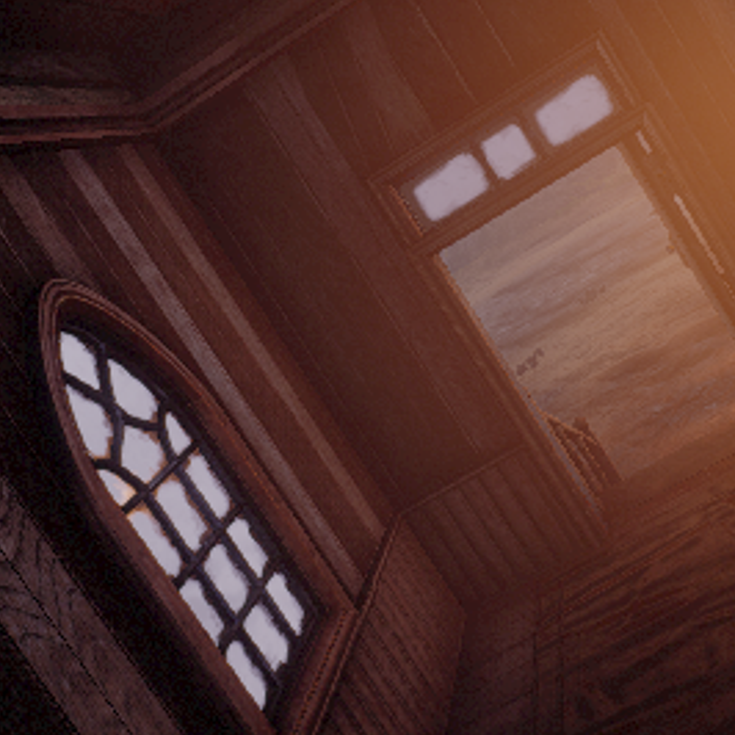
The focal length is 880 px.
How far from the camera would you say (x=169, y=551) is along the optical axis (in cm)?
1952

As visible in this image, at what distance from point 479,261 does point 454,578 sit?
25.0 metres

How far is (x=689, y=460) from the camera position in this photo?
596 centimetres

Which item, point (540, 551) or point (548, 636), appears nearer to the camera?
point (548, 636)

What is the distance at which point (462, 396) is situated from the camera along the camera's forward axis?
19.1 ft

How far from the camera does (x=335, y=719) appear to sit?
14.2 feet

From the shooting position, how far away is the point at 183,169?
5.77 meters

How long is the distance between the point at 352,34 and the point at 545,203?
84.8 ft

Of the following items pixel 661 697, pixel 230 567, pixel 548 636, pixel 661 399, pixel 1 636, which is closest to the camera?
pixel 1 636

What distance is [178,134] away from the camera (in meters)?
5.71

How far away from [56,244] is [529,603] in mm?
3548

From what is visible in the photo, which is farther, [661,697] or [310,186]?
[310,186]

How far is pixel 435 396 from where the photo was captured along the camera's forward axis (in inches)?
231

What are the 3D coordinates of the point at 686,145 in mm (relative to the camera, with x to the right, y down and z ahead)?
(1941, -1357, 5048)

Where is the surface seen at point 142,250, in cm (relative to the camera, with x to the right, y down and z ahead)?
(-121, -67, 499)

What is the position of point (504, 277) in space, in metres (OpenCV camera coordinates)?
(4.15, -2.78, 26.12)

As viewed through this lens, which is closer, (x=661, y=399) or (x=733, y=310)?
(x=733, y=310)

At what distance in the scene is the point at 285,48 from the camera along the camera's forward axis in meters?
5.32

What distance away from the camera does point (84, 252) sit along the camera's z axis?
4504 mm

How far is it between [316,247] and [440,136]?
1.09m

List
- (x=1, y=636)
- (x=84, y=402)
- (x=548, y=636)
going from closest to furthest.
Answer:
(x=1, y=636)
(x=548, y=636)
(x=84, y=402)

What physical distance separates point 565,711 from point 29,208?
139 inches

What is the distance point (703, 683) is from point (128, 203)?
3844mm
